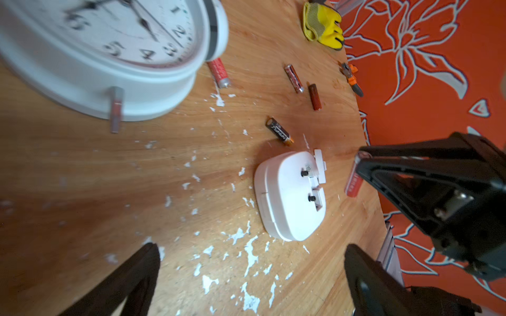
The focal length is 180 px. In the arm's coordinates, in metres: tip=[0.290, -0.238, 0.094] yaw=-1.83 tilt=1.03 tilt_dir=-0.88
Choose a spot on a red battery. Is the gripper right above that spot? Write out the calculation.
Red battery: pixel (217, 67)
Spot straight below the gripper: (192, 238)
Gap right in the image ≈ 0.002 m
Gap up in the image ≈ 0.156 m
Image right, in the arm's axes = (cos(yaw), sin(yaw)) = (cos(-1.83), sin(-1.83)) = (-0.256, -0.967)
Image up, in the arm's axes = (-sin(yaw), cos(yaw)) = (0.967, -0.256)
Move = gap right × image right + gap up × image up = 0.002 × (-0.256, -0.967) + 0.156 × (0.967, -0.256) = (0.150, -0.042) m
Goal = tip + move = (0.290, -0.238) + (0.150, -0.042) = (0.440, -0.280) m
Distance to move = √(0.150² + (-0.042)²) = 0.156 m
Lined up (within 0.02 m)? 0.156 ≥ 0.02, so no
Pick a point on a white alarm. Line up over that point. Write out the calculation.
White alarm: pixel (95, 52)
Spot straight below the gripper: (192, 238)
Gap right in the image ≈ -0.082 m
Gap up in the image ≈ 0.087 m
Image right, in the arm's axes = (cos(yaw), sin(yaw)) = (cos(-1.83), sin(-1.83)) = (-0.256, -0.967)
Image up, in the arm's axes = (-sin(yaw), cos(yaw)) = (0.967, -0.256)
Move = gap right × image right + gap up × image up = -0.082 × (-0.256, -0.967) + 0.087 × (0.967, -0.256) = (0.105, 0.057) m
Goal = tip + move = (0.290, -0.238) + (0.105, 0.057) = (0.395, -0.181) m
Distance to move = √(0.105² + 0.057²) = 0.119 m
Lined up before moving (within 0.02 m)? 0.119 ≥ 0.02, so no
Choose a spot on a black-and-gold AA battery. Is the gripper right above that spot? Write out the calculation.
Black-and-gold AA battery: pixel (271, 123)
Spot straight below the gripper: (192, 238)
Gap right in the image ≈ 0.088 m
Gap up in the image ≈ 0.125 m
Image right, in the arm's axes = (cos(yaw), sin(yaw)) = (cos(-1.83), sin(-1.83)) = (-0.256, -0.967)
Image up, in the arm's axes = (-sin(yaw), cos(yaw)) = (0.967, -0.256)
Move = gap right × image right + gap up × image up = 0.088 × (-0.256, -0.967) + 0.125 × (0.967, -0.256) = (0.098, -0.117) m
Goal = tip + move = (0.290, -0.238) + (0.098, -0.117) = (0.388, -0.355) m
Distance to move = √(0.098² + (-0.117)²) = 0.153 m
Lined up (within 0.02 m)? 0.153 ≥ 0.02, so no
